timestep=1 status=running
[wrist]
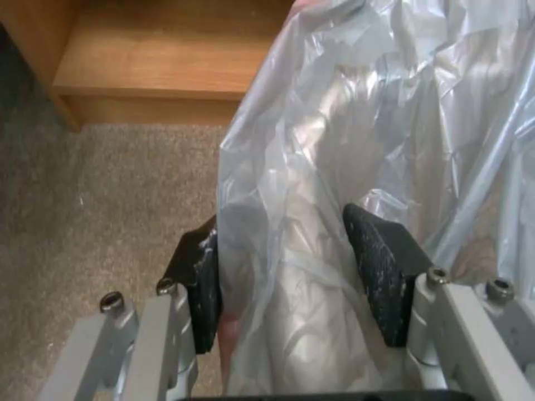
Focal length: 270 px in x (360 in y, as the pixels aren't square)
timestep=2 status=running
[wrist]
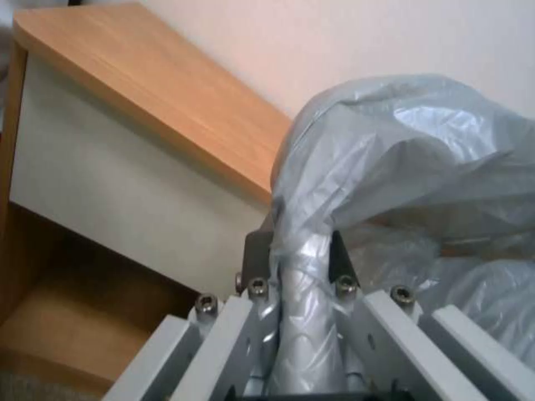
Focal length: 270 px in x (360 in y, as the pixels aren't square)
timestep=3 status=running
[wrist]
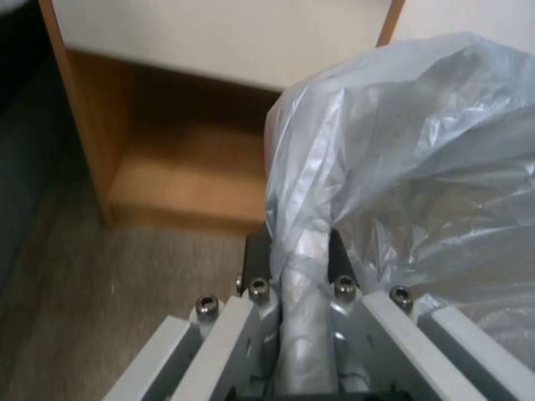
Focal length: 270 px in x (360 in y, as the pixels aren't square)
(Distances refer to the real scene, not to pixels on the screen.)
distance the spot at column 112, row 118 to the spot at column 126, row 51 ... 17 cm.
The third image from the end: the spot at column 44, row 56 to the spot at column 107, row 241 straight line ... 19 cm.
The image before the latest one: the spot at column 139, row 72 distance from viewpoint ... 33 cm.
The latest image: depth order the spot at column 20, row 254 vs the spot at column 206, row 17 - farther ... The spot at column 20, row 254.
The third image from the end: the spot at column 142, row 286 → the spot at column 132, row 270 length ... 2 cm.
